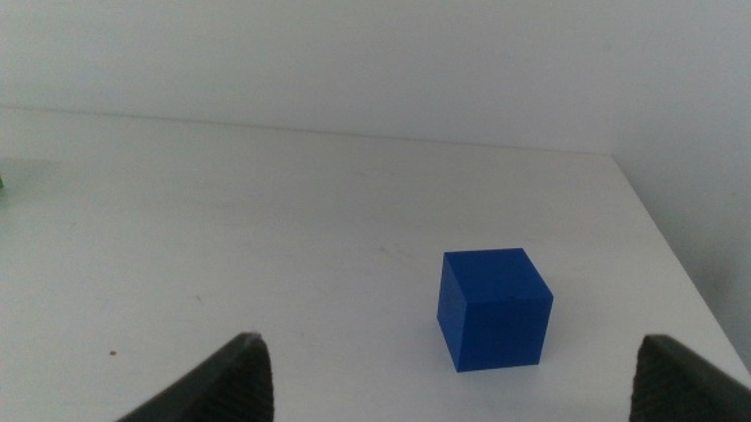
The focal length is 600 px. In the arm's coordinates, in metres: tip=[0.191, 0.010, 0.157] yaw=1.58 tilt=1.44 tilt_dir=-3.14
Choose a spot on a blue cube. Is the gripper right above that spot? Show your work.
Blue cube: pixel (494, 308)
Spot straight below the gripper: below the image
Offset right in the image: about 0.042 m
Offset up in the image: about 0.175 m
Image right, in the arm's axes = (cos(yaw), sin(yaw)) = (cos(1.58), sin(1.58)) = (-0.009, 1.000)
Image up, in the arm's axes = (-sin(yaw), cos(yaw)) = (-1.000, -0.009)
Move = offset right * image right + offset up * image up = 0.042 * (-0.009, 1.000) + 0.175 * (-1.000, -0.009) = (-0.175, 0.040) m
Target = tip + move = (0.191, 0.010) + (-0.175, 0.040) = (0.016, 0.050) m
Distance to move = sqrt((-0.175)^2 + 0.040^2) = 0.180 m
Lined up (within 0.02 m)? 0.180 >= 0.02, so no
